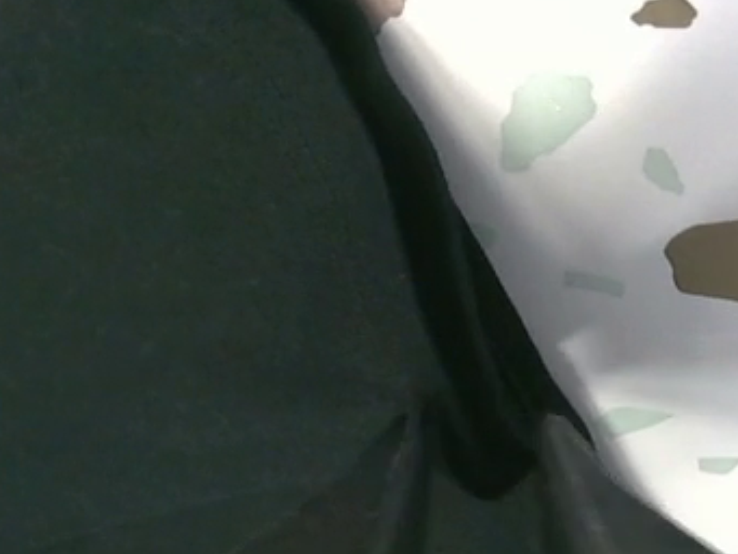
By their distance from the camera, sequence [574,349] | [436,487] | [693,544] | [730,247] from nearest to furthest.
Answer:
[693,544]
[730,247]
[574,349]
[436,487]

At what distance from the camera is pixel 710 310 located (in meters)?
0.136

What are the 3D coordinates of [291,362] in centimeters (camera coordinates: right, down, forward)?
(-1.6, 1.8, 17.9)

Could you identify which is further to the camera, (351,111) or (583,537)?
(351,111)

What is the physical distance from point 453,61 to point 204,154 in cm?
5.3

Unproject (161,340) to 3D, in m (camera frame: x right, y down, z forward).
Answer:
(-0.045, 0.014, 0.195)

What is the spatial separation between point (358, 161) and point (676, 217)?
0.054 metres

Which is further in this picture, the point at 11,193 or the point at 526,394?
the point at 11,193

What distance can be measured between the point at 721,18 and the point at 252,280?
10.0 cm

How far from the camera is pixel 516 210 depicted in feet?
0.474

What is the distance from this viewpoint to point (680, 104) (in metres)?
0.122

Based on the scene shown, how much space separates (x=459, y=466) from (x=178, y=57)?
8.9cm

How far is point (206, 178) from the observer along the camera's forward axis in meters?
0.166

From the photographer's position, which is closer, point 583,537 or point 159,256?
point 583,537

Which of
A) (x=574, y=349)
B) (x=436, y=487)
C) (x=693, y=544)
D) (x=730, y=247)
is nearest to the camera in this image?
(x=693, y=544)

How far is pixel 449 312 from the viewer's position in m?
0.149

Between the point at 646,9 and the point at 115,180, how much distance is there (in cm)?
10.9

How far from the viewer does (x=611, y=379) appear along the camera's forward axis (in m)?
0.153

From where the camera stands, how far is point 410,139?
143 millimetres

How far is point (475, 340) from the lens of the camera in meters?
0.149

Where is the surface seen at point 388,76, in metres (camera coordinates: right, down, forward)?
(0.003, -0.033, 0.142)

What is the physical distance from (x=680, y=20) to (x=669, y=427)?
74mm

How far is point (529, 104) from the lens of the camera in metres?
0.134
